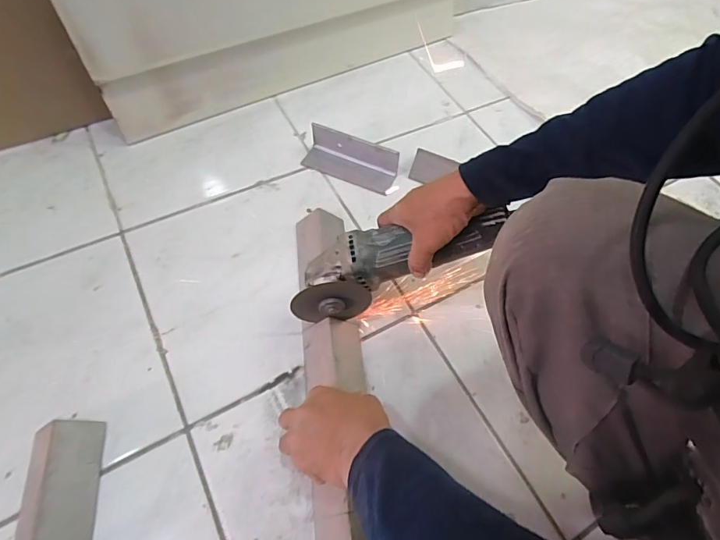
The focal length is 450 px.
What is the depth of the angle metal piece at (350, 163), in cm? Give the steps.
Edges: (311, 146), (397, 176)
Real span ≈ 14.5 cm
Apparent span = √((397 − 311)² + (176 − 146)²) = 91 px
Depth = focal length × real span / apparent span = 450 × 14.5 / 91 = 71.7 cm
